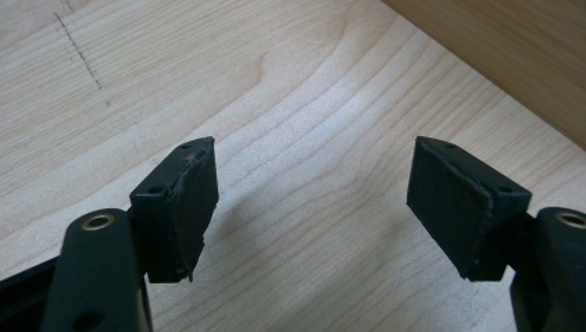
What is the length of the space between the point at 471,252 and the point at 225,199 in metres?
0.080

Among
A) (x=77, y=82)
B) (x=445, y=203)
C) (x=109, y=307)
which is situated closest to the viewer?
(x=109, y=307)

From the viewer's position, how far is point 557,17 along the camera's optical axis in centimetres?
10.2

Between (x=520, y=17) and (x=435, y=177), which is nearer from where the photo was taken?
(x=435, y=177)

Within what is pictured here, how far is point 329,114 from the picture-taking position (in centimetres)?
12.9

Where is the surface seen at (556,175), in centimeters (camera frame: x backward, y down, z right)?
(-11.6, 0.4, 10.2)

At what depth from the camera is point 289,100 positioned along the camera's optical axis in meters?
0.132

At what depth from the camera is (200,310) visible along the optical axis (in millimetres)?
98

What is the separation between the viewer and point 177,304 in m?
0.098

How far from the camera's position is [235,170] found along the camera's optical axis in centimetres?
11.9

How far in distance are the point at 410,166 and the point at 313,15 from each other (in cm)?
9.2

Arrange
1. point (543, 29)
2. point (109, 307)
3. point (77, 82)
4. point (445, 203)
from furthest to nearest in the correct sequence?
point (77, 82) > point (543, 29) > point (445, 203) > point (109, 307)

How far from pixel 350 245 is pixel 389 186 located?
27 millimetres

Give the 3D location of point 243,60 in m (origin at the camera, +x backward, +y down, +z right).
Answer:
(-0.142, -0.050, -0.023)

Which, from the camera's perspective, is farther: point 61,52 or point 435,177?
point 61,52

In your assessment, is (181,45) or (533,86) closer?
(533,86)

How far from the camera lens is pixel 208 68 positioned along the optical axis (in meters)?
0.140

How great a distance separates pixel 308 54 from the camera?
143mm

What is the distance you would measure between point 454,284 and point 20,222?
0.512 feet

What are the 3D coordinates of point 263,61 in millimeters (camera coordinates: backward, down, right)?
(-142, -49, -14)

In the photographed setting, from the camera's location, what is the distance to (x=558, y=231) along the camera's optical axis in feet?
0.197

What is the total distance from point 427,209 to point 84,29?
179 millimetres
